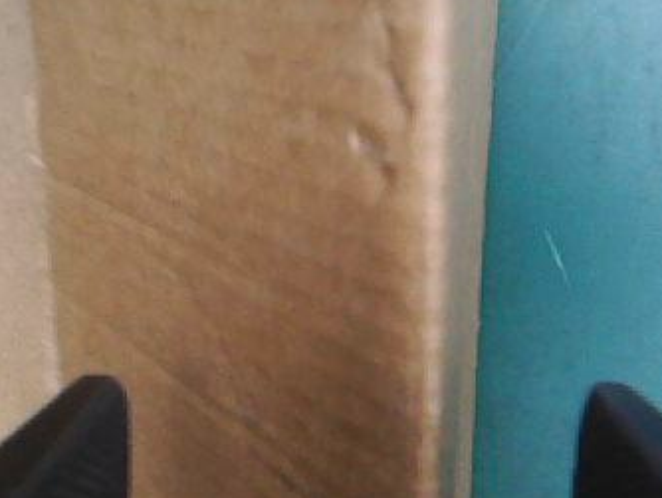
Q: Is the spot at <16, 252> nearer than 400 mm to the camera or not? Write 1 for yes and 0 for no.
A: 1
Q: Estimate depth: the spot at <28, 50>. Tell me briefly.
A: Around 217 mm.
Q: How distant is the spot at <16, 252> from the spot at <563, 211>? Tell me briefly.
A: Estimated: 124 mm.
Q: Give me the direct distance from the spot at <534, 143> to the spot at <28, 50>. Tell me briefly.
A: 113 mm or so.
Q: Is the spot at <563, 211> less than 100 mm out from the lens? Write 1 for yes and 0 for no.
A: 0
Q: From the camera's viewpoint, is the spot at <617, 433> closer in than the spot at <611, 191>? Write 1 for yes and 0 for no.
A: 1
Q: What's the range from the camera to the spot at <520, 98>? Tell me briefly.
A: 200 mm from the camera.
